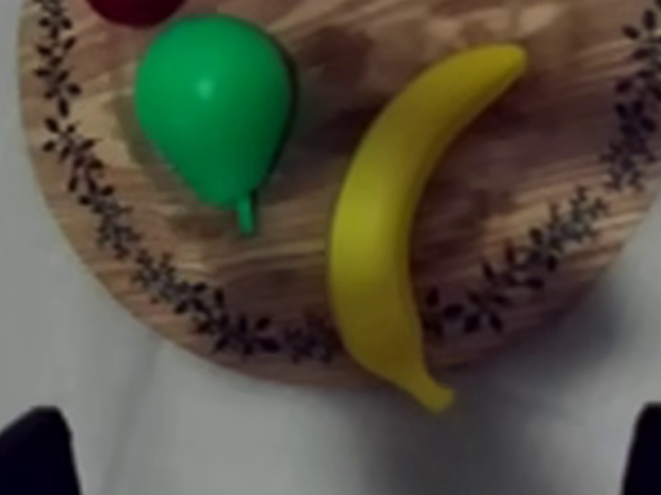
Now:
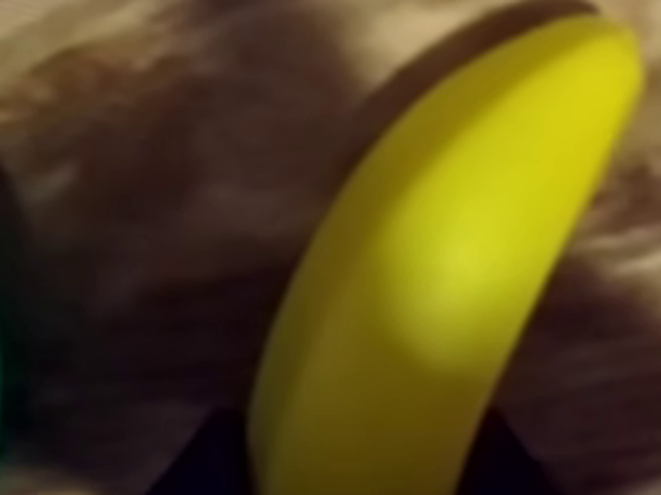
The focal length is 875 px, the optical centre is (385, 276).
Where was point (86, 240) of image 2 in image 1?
[322, 91]
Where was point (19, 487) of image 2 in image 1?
[269, 198]
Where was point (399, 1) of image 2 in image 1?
[437, 17]
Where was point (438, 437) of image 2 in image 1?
[434, 118]
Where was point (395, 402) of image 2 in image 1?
[421, 105]
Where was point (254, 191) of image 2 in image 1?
[384, 76]
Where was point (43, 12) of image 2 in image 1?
[320, 13]
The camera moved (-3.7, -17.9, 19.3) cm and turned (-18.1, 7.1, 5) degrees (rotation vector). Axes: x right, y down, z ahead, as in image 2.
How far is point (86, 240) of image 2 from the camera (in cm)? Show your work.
Same point in image 1: (322, 91)
Lens distortion: too large to triangulate
Estimated depth ~ 12.7 cm
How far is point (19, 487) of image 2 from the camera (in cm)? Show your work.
Same point in image 1: (269, 198)
Lens distortion: too large to triangulate
Estimated depth ~ 14.4 cm
